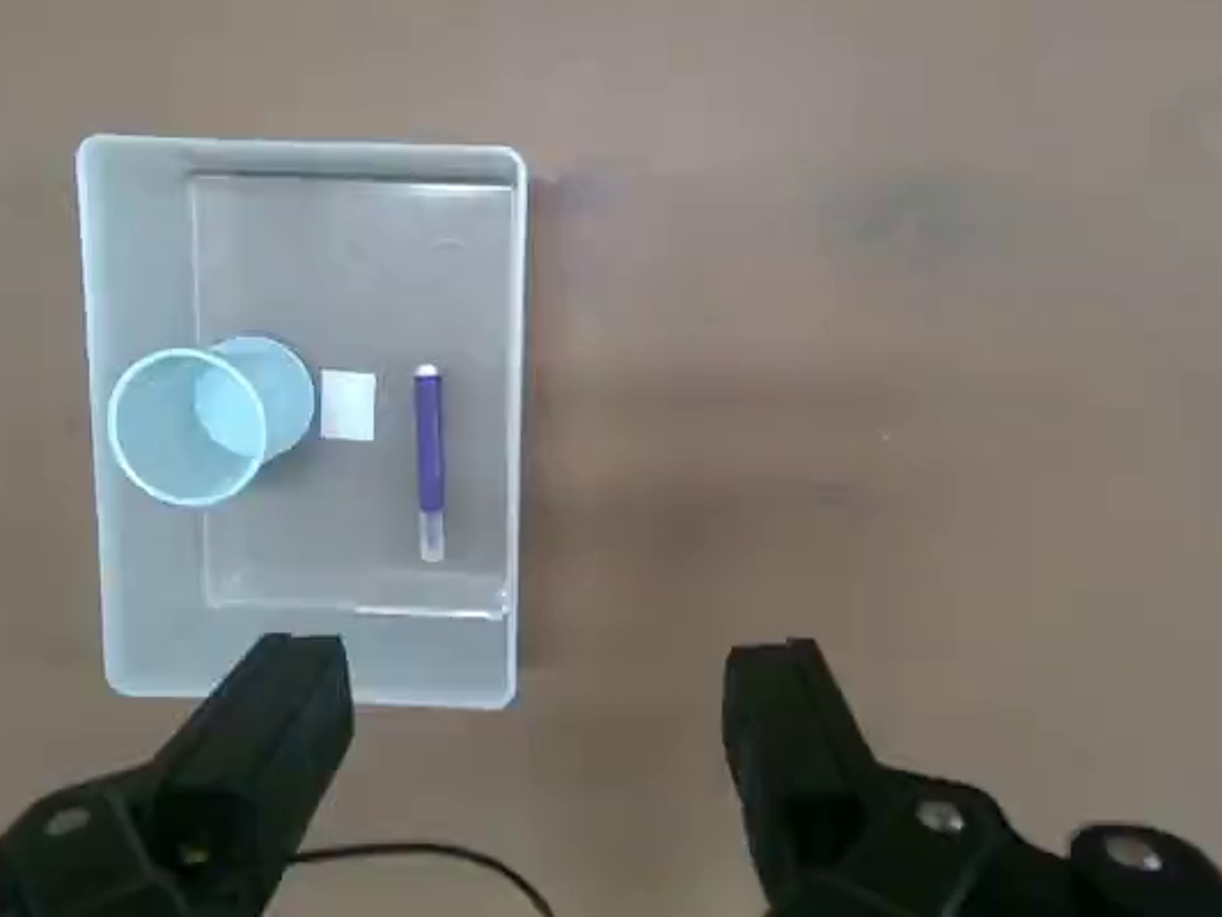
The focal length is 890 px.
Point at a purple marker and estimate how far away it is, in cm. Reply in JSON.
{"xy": [427, 379], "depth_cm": 58.5}
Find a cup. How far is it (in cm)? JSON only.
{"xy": [198, 418], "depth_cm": 59.0}
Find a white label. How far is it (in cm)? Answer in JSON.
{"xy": [347, 390], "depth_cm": 59.1}
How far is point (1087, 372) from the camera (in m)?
0.59
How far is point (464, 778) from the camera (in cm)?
63.4
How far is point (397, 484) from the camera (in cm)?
60.1
